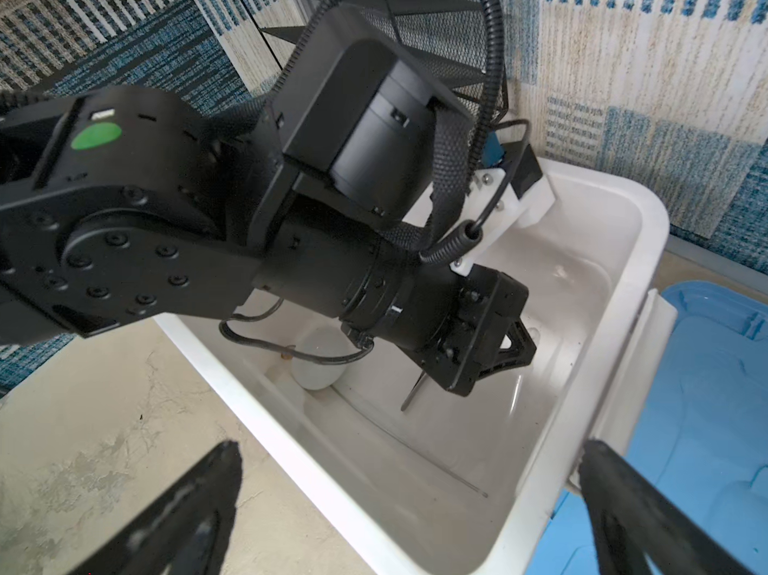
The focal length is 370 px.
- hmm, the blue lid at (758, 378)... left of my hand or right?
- Confirmed: right.
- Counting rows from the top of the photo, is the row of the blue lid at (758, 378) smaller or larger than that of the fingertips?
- The row number is smaller for the blue lid at (758, 378).
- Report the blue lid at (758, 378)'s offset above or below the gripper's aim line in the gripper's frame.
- It's 0.126 meters down.
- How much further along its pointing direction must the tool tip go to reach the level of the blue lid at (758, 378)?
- About 0.157 meters.
